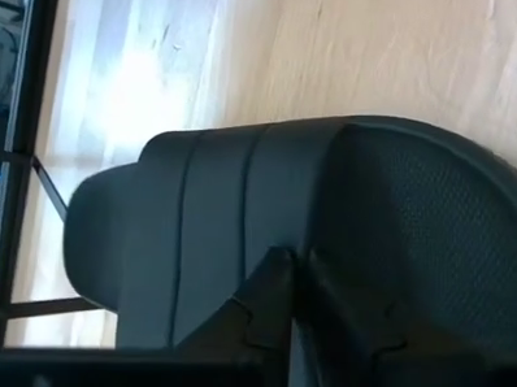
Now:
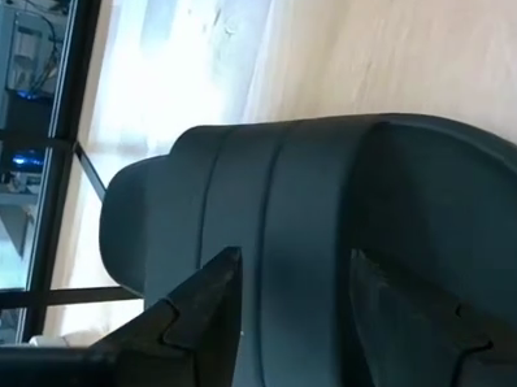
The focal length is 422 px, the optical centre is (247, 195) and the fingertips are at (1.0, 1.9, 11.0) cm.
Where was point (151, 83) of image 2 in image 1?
[106, 96]
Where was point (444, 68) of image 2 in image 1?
[364, 79]
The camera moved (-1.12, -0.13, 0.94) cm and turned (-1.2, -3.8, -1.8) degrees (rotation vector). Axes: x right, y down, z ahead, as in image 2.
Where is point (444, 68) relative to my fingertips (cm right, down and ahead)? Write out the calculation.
Match in image 1: (364, 79)
Lens distortion: small
Without the rotation = (364, 79) rotated by (1.2, 3.8, 1.8) degrees = (399, 71)
Parallax in x = 399 - 444 = -45 px
Pixels from centre = 399 - 247 = 152 px
Depth = (focal length * move right - pixels from centre * move ahead) / parallax = (422 * (-1.12) - 152 * 0.94) / (-45) = (-472.64 - 142.88) / (-45) = -615.52 / (-45) = 13.7 cm
Right of the camera = (x - centre x) * depth / focal length = (444 - 247) * 13.7 / 422 = 6.4 cm
Down from the camera = (y - centre y) * depth / focal length = (68 - 195) * 13.7 / 422 = -4.1 cm
Offset = (right, down, depth) - fingertips = (6.4, -4.1, 13.7) - (1.0, 1.9, 11.0) = (5.4, -6.0, 2.7) cm
Between the fingers? no
